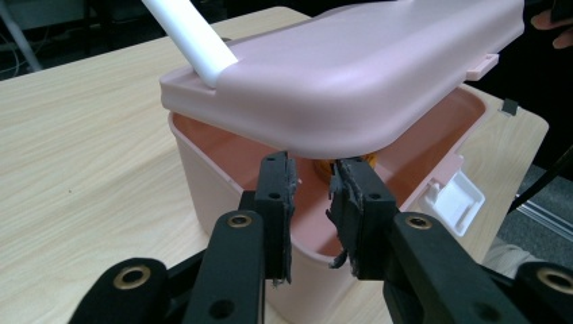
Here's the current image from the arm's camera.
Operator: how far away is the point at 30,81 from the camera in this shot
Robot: Somewhere near 41.9 centimeters.
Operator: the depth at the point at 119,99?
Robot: 40.7 centimeters.
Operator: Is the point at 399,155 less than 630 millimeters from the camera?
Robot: Yes.
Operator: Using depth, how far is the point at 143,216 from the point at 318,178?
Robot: ~18.4 centimeters
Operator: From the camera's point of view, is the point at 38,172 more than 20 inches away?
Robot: No.
